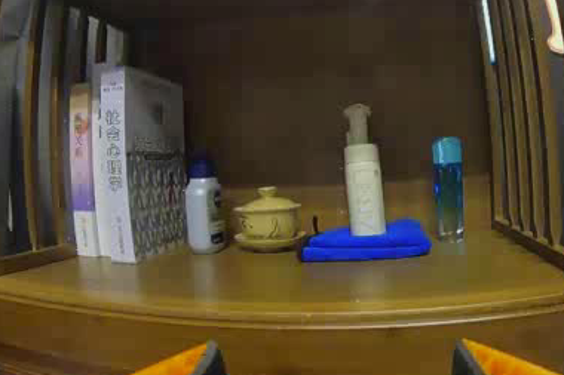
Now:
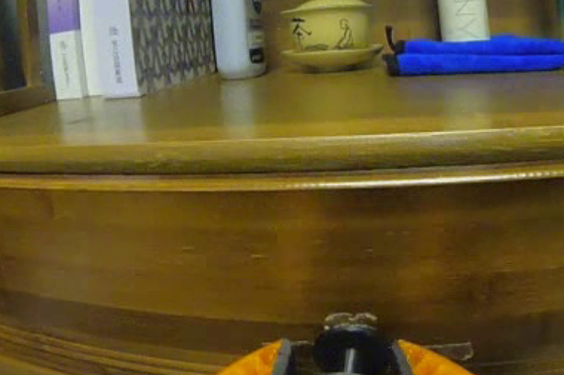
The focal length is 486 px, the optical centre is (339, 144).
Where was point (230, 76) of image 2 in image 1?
[198, 251]
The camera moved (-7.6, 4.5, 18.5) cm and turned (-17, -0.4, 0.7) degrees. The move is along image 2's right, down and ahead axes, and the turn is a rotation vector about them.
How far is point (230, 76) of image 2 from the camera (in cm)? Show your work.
In image 1: (198, 251)
Lens distortion: too large to triangulate
Estimated depth ~ 39.6 cm
